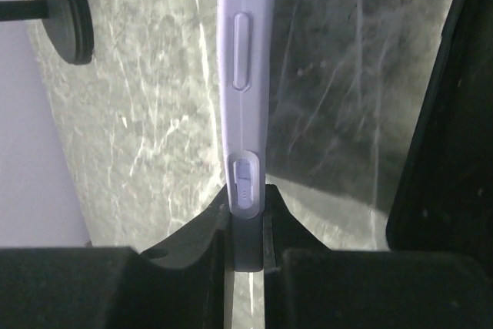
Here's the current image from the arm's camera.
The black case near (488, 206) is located 88 millimeters from the end effector's fingertips.
